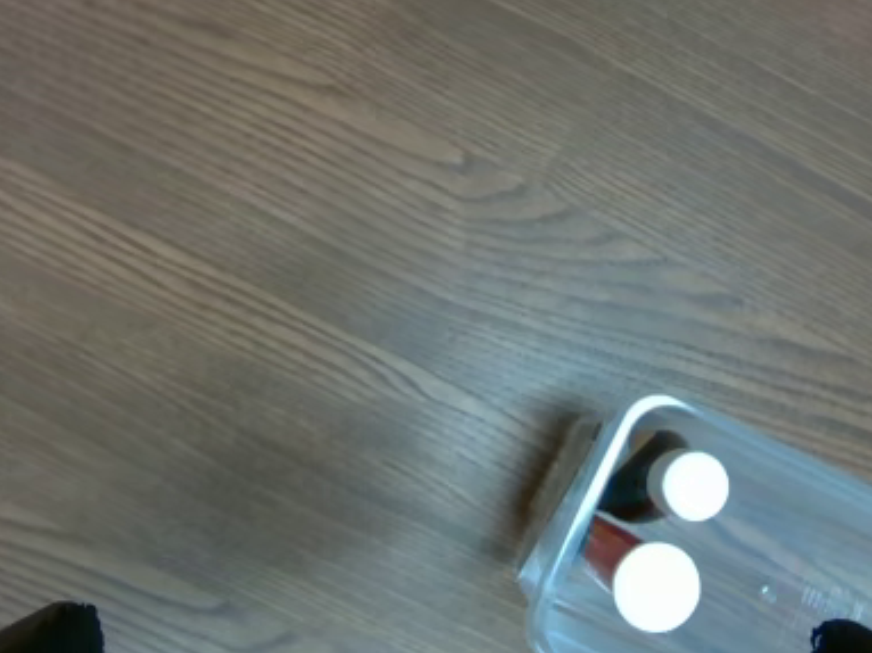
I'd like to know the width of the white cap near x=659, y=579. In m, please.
0.034
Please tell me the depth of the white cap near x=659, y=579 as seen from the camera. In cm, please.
28.4
